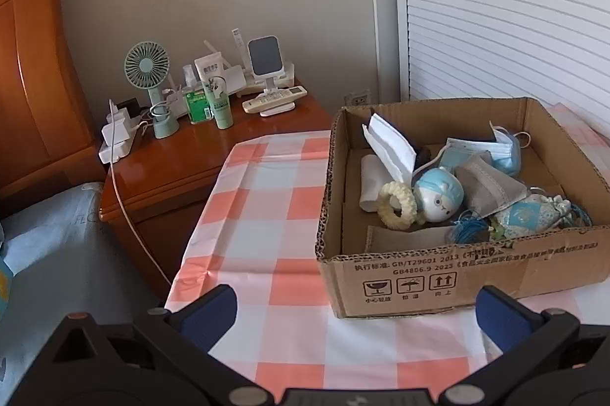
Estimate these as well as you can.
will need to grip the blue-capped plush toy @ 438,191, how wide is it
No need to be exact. 45 millimeters.
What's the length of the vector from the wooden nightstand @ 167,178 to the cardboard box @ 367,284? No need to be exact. 492 millimeters.
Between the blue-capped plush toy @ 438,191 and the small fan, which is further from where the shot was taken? The small fan.
